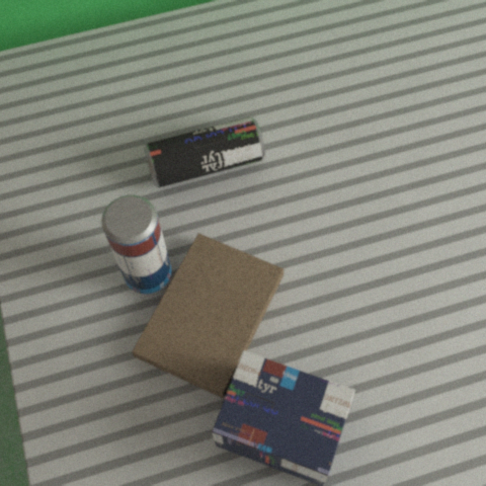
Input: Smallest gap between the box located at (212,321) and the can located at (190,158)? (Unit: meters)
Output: About 0.07 meters.
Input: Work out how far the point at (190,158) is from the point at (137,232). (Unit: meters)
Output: About 0.17 meters.
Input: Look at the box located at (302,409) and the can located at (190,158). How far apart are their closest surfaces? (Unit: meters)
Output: About 0.23 meters.
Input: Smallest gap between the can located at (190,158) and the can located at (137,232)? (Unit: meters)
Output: About 0.07 meters.
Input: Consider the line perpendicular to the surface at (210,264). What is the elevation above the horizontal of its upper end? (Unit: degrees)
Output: About 90 deg.
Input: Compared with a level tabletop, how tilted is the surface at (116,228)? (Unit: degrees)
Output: About 1 deg.
